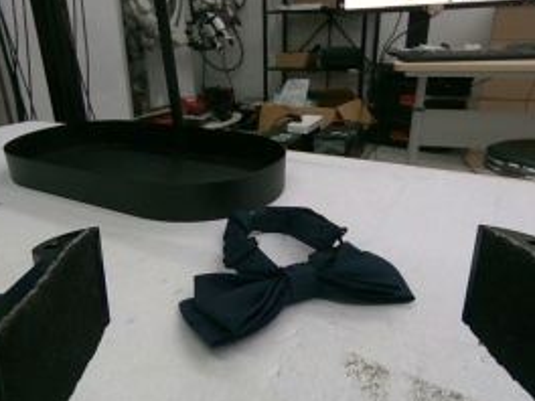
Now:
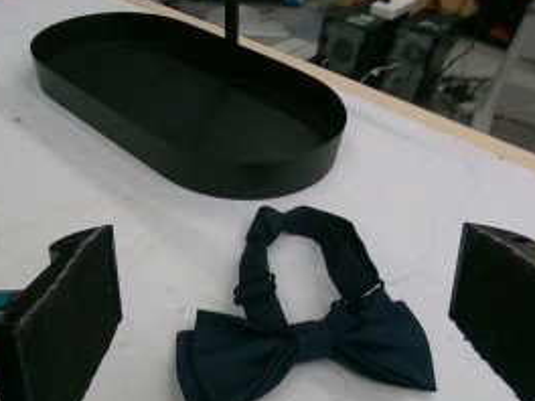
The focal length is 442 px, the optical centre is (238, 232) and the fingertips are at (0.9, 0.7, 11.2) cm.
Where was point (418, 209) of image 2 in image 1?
[362, 203]
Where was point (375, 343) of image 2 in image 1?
[353, 271]
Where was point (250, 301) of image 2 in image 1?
[238, 261]
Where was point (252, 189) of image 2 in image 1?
[220, 208]
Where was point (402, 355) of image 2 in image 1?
[378, 276]
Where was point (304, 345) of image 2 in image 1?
[293, 278]
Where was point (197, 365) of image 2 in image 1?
[205, 309]
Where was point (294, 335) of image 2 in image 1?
[283, 272]
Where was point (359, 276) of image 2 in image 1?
[325, 230]
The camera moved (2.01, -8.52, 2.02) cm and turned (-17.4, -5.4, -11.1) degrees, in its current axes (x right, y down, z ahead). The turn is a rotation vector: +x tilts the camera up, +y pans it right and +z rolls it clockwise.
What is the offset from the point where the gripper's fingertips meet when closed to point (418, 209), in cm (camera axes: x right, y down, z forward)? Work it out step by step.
In image 1: (362, 203)
Lens distortion: small
Corrected for the turn = (362, 203) rotated by (17.4, 5.4, 11.1) degrees = (435, 91)
Disparity in y = 91 - 209 = -118 px
Pixels from centre = 91 - 232 = -141 px
Depth = (focal length * move down - pixels from centre * move ahead) / disparity = (442 * (-8.52) - (-141) * 2.02) / (-118) = (-3765.84 - (-284.82)) / (-118) = -3481.02 / (-118) = 29.5 cm
Right of the camera = (x - centre x) * depth / focal length = (418 - 238) * 29.5 / 442 = 12.0 cm
Down from the camera = (y - centre y) * depth / focal length = (209 - 232) * 29.5 / 442 = -1.5 cm
From the fingertips = (right, down, depth) - fingertips = (12.0, -1.5, 29.5) - (0.9, 0.7, 11.2) = (11.1, -2.2, 18.3) cm
If I closed now, would that point be between the fingertips? no
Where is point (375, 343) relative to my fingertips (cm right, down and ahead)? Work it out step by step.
In image 1: (353, 271)
Lens distortion: small
Corrected for the turn = (353, 271) rotated by (17.4, 5.4, 11.1) degrees = (404, 162)
Disparity in y = 162 - 343 = -181 px
Pixels from centre = 162 - 232 = -70 px
Depth = (focal length * move down - pixels from centre * move ahead) / disparity = (442 * (-8.52) - (-70) * 2.02) / (-181) = (-3765.84 - (-141.4)) / (-181) = -3624.44 / (-181) = 20.0 cm
Right of the camera = (x - centre x) * depth / focal length = (375 - 238) * 20.0 / 442 = 6.2 cm
Down from the camera = (y - centre y) * depth / focal length = (343 - 232) * 20.0 / 442 = 5.0 cm
From the fingertips = (right, down, depth) - fingertips = (6.2, 5.0, 20.0) - (0.9, 0.7, 11.2) = (5.3, 4.3, 8.8) cm
If I closed now, would that point be between the fingertips? no
